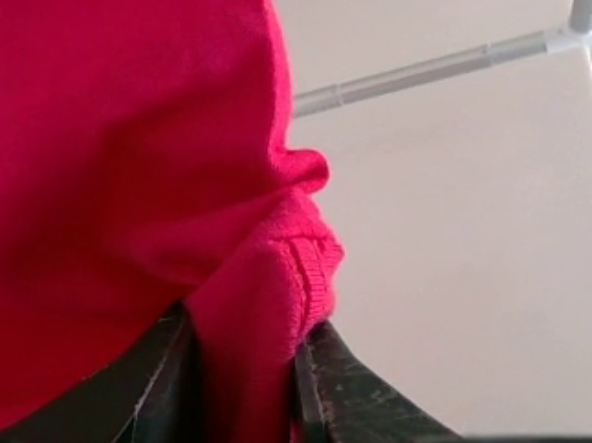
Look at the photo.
Any idea how far point 545,427 is from point 112,262, in centimeters?
Roughly 70.9 centimetres
Tell me how far into the scene point 202,191 sits, measured from the camera. (Unit: centimeters)
Roughly 14.5 centimetres
For this image, is point 112,262 less than 30 centimetres away from the camera? Yes or no?
Yes
Does point 178,86 lie farther from the camera than point 316,125? Yes or no?
No
What's the depth of point 545,427 in this frame, in centimeters?
Roughly 76.2 centimetres
